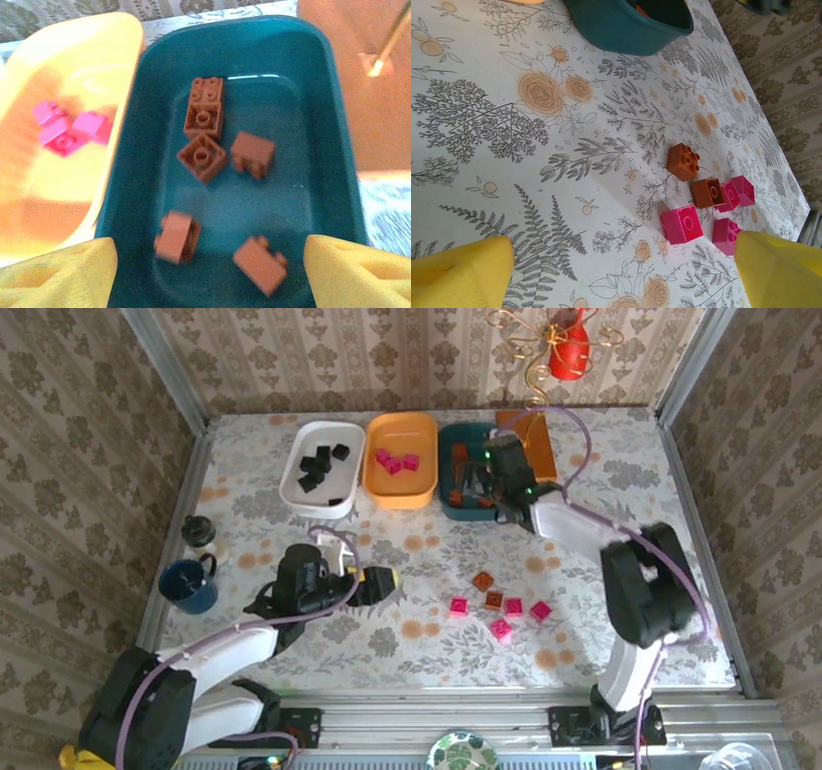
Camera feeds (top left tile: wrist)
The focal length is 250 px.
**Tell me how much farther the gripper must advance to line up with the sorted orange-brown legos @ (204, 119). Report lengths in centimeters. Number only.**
16.4

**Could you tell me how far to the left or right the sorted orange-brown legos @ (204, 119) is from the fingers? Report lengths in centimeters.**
left 0.3

